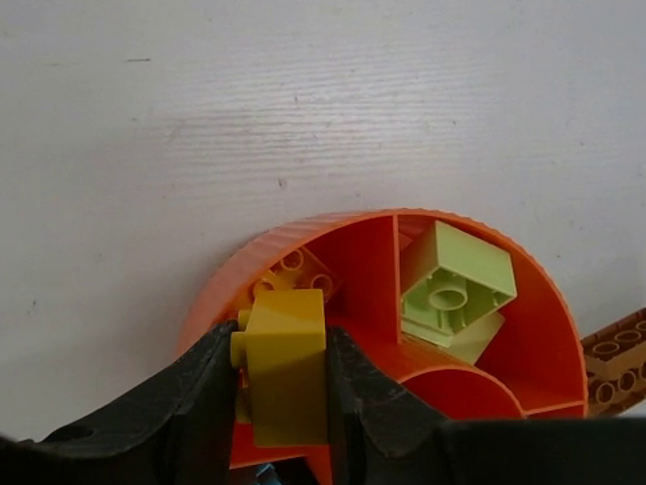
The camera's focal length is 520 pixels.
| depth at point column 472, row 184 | 0.28 metres |
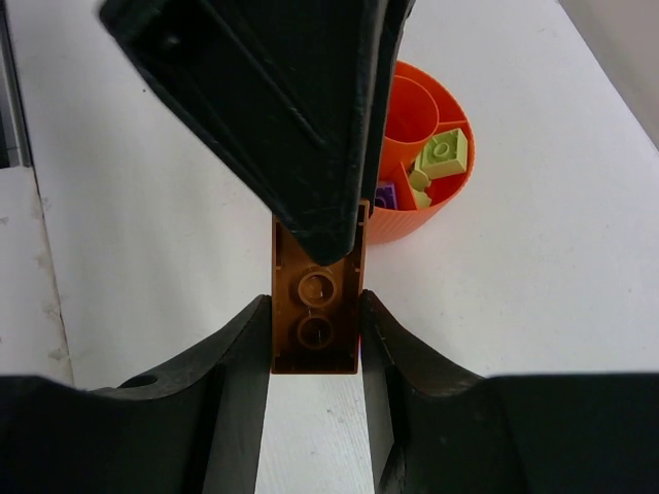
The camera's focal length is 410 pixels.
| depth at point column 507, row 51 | 0.53 metres |
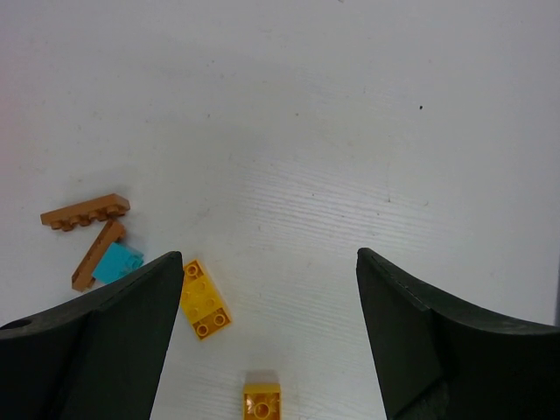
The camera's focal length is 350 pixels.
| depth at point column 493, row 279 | 0.33 metres |
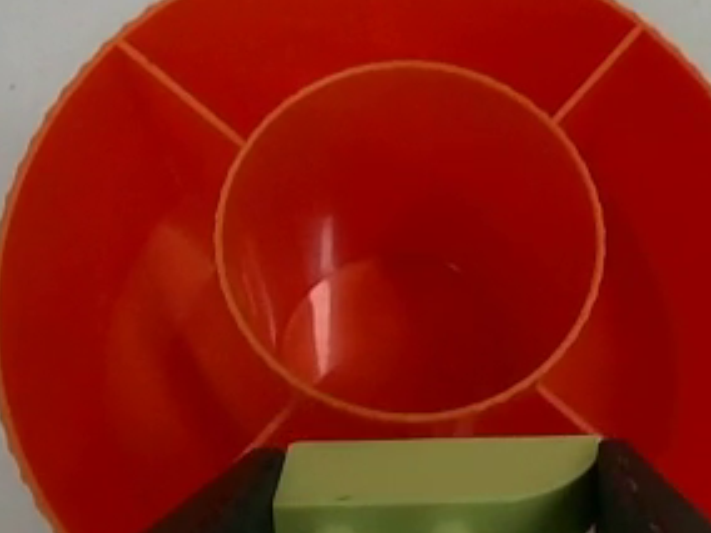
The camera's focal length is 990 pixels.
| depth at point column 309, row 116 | 0.17 metres |
